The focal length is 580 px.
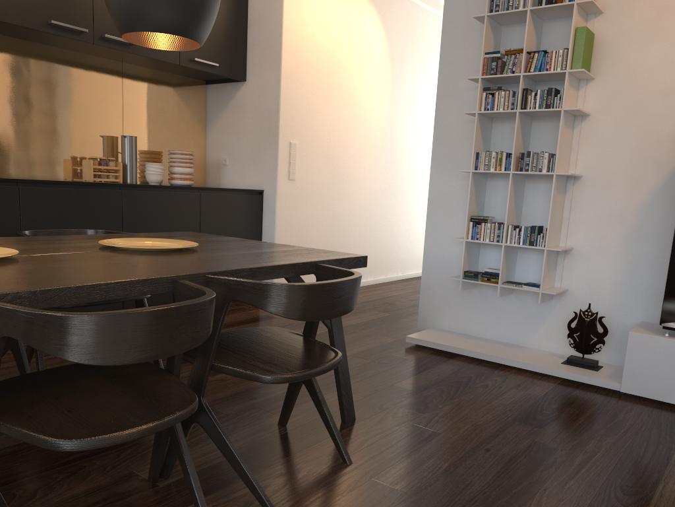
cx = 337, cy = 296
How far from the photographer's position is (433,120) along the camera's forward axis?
637 centimetres

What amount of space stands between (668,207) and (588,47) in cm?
93

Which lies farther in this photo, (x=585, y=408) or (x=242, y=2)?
(x=242, y=2)

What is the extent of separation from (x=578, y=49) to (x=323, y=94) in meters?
2.35

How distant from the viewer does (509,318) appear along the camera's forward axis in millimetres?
3558

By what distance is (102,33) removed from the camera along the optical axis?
3661 millimetres

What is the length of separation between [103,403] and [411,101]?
207 inches

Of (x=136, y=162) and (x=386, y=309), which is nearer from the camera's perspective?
(x=136, y=162)

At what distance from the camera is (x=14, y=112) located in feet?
12.4

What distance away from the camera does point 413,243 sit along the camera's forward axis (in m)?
6.45

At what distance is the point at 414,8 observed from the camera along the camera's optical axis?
5.74m

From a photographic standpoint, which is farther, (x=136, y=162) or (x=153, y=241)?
(x=136, y=162)

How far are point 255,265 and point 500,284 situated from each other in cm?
192

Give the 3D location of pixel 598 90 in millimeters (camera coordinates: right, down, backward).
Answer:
(1395, -1104, -3118)

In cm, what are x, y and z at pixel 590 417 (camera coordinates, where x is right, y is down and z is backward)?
(112, 53, -258)

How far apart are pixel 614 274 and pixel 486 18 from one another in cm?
157

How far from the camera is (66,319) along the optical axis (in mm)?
1114

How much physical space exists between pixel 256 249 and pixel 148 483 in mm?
958

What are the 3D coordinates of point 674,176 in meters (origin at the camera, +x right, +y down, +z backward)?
(1.71, -0.61, -2.95)

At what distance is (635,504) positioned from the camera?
1852 mm

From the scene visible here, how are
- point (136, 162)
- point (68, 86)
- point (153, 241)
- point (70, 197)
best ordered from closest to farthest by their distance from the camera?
point (153, 241), point (70, 197), point (68, 86), point (136, 162)

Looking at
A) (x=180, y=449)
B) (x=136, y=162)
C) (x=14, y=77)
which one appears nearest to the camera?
(x=180, y=449)

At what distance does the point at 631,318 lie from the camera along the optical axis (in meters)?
3.15
